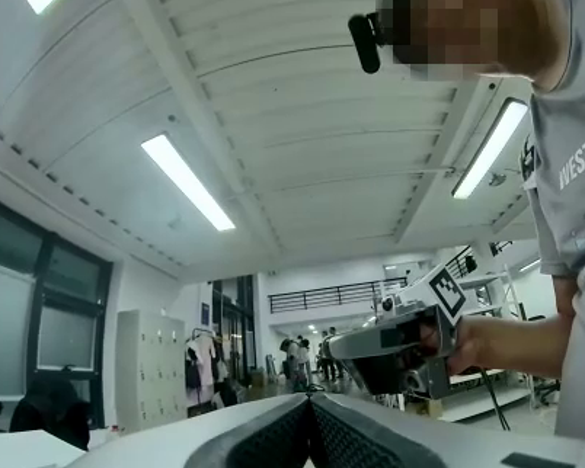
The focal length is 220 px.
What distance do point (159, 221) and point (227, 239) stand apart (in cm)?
98.5

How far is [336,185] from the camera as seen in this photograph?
8.138 feet

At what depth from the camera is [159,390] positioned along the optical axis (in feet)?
6.658

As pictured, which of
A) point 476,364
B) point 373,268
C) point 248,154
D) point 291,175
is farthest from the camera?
point 373,268

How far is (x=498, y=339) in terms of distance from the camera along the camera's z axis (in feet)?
0.614

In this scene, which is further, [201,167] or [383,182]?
[383,182]

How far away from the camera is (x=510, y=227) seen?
295.1 cm

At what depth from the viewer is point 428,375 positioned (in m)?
0.183

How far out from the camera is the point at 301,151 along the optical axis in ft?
6.756

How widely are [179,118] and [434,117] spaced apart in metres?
2.078

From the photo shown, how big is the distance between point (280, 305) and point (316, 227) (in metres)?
2.690

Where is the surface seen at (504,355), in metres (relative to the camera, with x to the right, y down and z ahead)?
(0.266, 0.136, 0.176)

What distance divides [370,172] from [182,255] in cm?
309.5

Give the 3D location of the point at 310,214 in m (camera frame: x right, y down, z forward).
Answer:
(0.236, -0.261, 2.926)

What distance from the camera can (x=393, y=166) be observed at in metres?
2.231

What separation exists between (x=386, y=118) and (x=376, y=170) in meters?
0.626

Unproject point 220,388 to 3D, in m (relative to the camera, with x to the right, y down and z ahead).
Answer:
(-1.425, 2.841, 3.389)

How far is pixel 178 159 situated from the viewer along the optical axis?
1.516 meters

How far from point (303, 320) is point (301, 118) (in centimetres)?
424.3

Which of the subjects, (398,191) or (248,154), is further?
(398,191)

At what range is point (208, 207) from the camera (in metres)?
2.009

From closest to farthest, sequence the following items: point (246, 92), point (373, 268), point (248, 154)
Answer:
point (246, 92) < point (248, 154) < point (373, 268)

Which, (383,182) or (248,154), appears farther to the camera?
(383,182)
